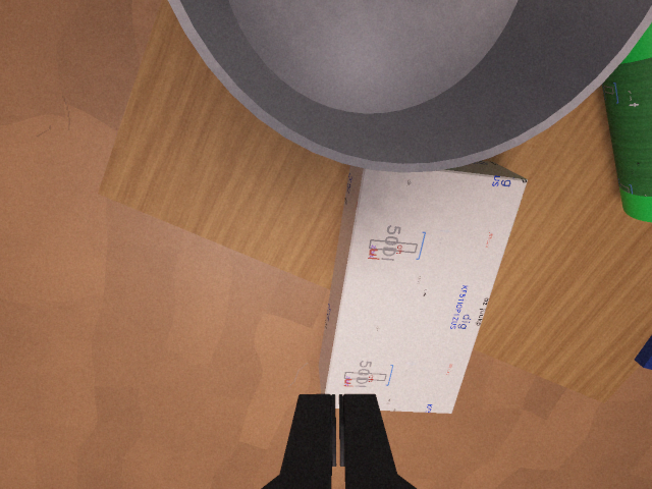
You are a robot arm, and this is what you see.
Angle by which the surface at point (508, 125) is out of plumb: 5°
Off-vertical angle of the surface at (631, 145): 16°
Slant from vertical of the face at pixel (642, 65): 39°
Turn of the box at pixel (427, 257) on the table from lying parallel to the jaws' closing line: 81°
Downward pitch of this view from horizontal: 66°
